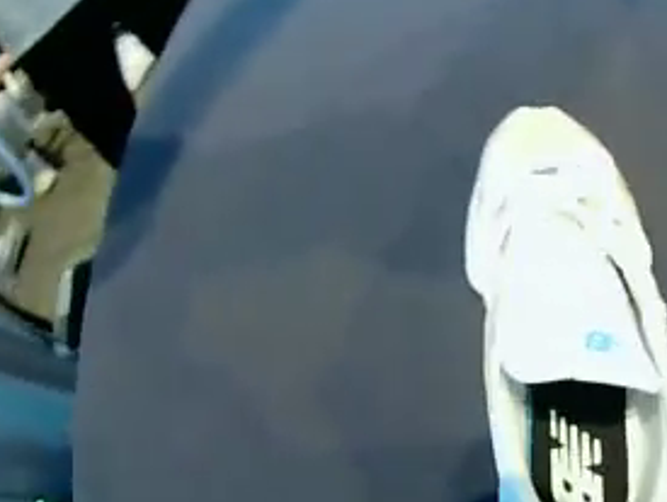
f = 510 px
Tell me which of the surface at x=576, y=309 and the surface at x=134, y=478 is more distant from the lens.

surface at x=134, y=478

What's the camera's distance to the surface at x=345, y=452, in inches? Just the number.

12.0

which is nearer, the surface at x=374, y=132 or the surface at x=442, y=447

surface at x=442, y=447

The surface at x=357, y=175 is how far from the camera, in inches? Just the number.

15.4

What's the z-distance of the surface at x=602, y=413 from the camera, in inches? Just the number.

9.1

